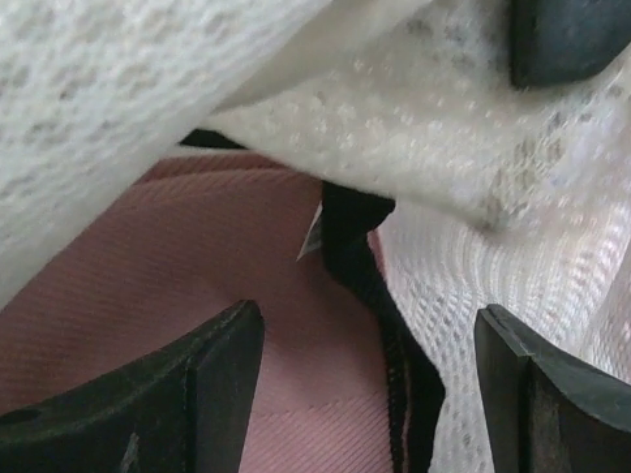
1. Pick the farther one: the spot at x=147, y=444 or the spot at x=274, y=372.
the spot at x=274, y=372
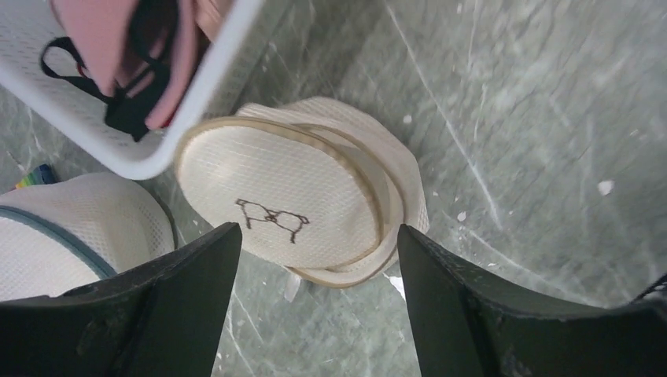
2. Pick the farther one: the spot at x=259, y=67 or the spot at x=519, y=153.
the spot at x=259, y=67
